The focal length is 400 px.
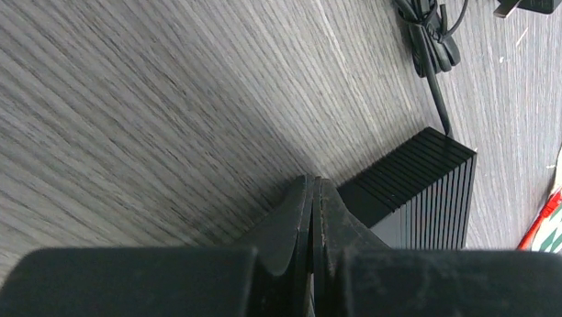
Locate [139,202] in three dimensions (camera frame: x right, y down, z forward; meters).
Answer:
(-0.040, 0.012, 0.117)

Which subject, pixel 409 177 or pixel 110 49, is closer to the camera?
pixel 110 49

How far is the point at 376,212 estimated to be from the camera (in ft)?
0.488

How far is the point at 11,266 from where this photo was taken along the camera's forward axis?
0.106m

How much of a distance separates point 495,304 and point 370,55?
0.120 metres

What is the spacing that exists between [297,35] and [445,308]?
0.100m

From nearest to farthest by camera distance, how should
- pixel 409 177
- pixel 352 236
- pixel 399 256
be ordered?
pixel 399 256 < pixel 352 236 < pixel 409 177

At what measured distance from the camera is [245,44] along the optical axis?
4.34 inches

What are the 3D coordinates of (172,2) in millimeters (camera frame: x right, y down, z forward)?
(-26, -37, 94)

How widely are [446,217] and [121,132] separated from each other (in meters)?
0.137

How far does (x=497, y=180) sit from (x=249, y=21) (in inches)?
9.12

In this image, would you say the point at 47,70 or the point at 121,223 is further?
the point at 121,223

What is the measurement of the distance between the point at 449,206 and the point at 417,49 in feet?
0.235

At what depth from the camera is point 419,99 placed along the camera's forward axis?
6.64 inches

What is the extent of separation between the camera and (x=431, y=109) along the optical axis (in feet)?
0.580

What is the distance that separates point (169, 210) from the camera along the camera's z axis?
124 millimetres

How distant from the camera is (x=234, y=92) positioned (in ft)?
0.380

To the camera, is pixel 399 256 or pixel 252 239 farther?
pixel 252 239

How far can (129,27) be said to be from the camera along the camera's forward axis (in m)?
0.093

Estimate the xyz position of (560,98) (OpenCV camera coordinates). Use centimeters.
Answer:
(20.2, -4.3, 26.5)

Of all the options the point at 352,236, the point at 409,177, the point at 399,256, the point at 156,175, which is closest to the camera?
the point at 399,256

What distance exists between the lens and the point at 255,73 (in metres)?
0.117

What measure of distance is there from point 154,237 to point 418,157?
0.355 ft
